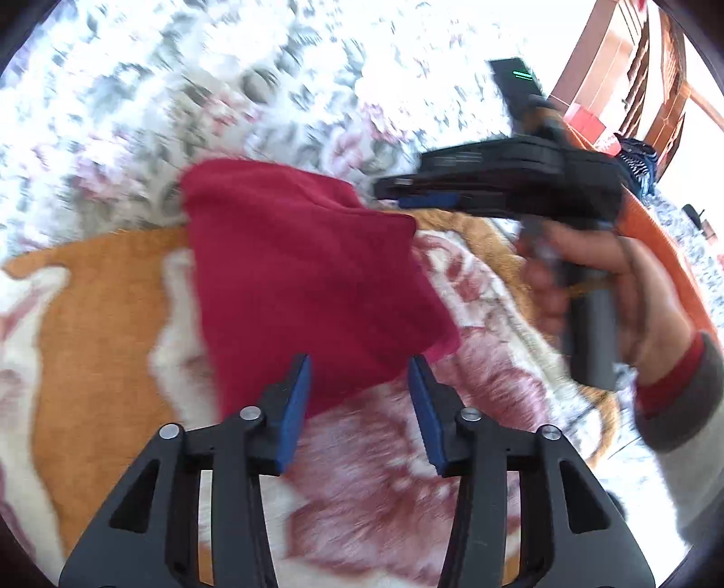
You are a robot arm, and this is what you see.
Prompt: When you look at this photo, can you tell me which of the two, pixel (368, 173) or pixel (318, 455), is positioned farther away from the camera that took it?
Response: pixel (368, 173)

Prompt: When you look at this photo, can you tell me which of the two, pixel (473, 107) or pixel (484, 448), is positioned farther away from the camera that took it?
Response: pixel (473, 107)

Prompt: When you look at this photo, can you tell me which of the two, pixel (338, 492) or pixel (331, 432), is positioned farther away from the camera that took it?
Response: pixel (331, 432)

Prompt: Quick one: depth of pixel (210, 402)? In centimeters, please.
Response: 16.3

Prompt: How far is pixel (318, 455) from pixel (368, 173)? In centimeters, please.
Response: 33.0

